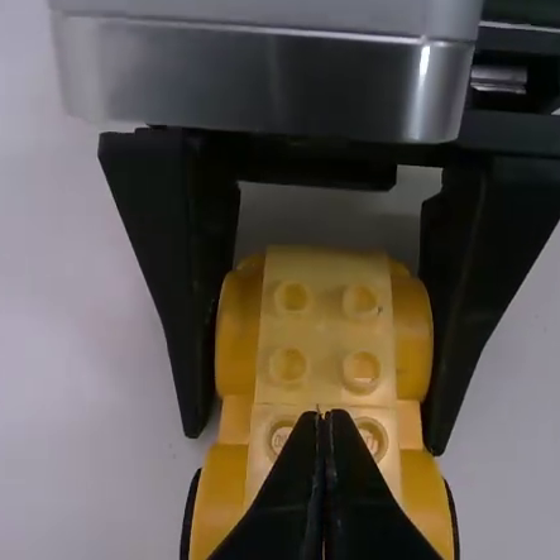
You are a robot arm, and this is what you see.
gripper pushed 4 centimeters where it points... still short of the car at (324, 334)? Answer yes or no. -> No.
